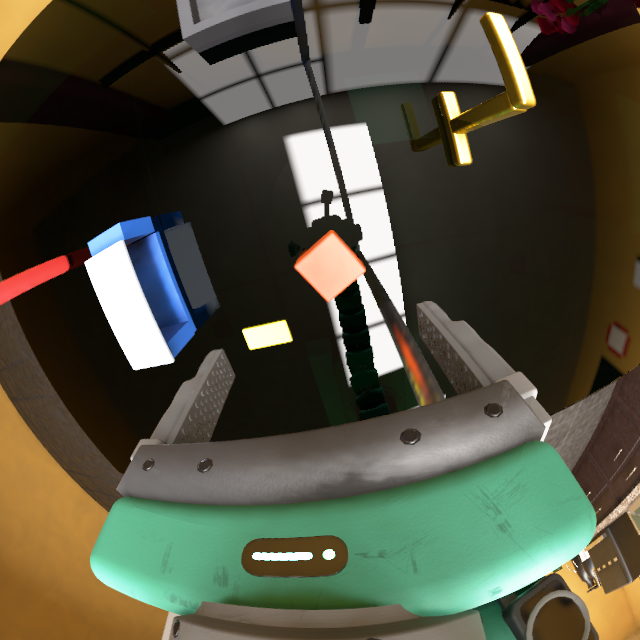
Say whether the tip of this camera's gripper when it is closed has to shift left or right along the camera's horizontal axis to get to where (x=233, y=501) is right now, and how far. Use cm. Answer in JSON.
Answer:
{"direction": "left", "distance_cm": 1.9}

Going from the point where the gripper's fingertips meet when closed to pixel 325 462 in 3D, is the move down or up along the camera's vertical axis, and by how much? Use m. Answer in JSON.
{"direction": "down", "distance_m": 0.018}

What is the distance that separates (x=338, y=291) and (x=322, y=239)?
0.189 ft

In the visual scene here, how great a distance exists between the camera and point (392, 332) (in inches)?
10.54

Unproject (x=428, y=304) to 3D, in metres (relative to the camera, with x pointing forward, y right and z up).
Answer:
(0.136, 0.057, 0.008)

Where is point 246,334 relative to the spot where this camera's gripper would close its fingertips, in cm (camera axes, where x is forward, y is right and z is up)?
(19.5, -9.5, -0.6)

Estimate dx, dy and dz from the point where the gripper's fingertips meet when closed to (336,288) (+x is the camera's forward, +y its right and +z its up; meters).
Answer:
(0.139, 0.017, 0.046)

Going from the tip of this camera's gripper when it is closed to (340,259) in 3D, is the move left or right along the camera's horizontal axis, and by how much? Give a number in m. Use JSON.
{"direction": "right", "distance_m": 0.021}

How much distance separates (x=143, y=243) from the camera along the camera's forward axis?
29.1 centimetres

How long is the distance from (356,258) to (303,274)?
0.189 feet

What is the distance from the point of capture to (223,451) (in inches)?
2.48

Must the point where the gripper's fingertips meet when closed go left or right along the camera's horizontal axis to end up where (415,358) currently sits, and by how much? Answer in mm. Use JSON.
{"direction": "right", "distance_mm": 76}

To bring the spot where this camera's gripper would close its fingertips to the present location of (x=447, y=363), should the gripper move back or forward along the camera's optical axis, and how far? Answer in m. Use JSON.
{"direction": "back", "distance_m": 0.045}

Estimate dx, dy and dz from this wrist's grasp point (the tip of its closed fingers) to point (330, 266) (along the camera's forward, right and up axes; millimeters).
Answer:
(129, 11, 68)

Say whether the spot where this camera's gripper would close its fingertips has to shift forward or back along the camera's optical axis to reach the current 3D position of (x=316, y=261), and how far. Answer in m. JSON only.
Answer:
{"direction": "forward", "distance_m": 0.127}

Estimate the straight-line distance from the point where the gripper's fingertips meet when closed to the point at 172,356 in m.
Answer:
0.209

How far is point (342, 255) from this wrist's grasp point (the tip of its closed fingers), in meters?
0.149

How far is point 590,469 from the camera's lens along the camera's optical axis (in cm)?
157.6

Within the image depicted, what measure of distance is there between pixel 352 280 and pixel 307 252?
5.6 cm

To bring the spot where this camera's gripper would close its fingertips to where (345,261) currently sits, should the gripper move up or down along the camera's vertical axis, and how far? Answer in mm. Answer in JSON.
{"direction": "up", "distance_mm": 73}
